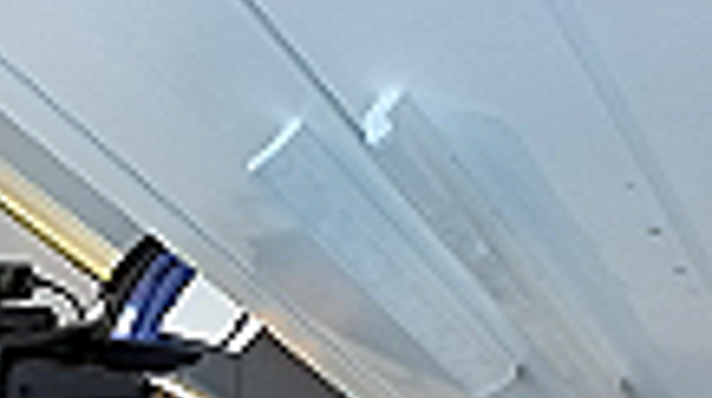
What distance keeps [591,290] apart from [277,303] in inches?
13.87

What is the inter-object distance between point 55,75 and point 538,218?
0.335 metres

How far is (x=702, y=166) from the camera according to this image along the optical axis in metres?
0.167

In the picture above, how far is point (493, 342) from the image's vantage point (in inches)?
12.96

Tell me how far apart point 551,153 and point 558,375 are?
0.192 metres

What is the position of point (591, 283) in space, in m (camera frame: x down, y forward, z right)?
(0.037, 0.244, 0.104)

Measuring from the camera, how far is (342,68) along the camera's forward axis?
0.735 ft

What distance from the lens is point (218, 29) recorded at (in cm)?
25.2

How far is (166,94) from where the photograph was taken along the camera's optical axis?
0.328 meters

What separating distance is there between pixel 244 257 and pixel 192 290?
0.948 meters

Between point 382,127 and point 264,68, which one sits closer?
point 382,127

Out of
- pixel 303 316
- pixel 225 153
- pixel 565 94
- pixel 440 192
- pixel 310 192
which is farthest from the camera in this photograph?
pixel 303 316

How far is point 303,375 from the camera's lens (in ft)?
5.225

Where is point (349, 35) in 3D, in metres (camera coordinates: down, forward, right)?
(-0.058, 0.207, -0.002)

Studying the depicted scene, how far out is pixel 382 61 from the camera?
0.208m

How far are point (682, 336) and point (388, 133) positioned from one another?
0.524 feet

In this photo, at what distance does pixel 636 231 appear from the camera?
0.670 feet

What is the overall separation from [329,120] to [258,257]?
0.241 meters

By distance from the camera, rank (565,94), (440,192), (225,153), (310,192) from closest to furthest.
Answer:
(565,94)
(440,192)
(310,192)
(225,153)

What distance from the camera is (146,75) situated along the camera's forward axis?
324 millimetres

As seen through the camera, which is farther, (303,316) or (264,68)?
(303,316)

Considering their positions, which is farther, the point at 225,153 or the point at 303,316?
the point at 303,316

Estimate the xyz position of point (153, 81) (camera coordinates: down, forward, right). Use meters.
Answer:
(-0.064, 0.326, -0.111)
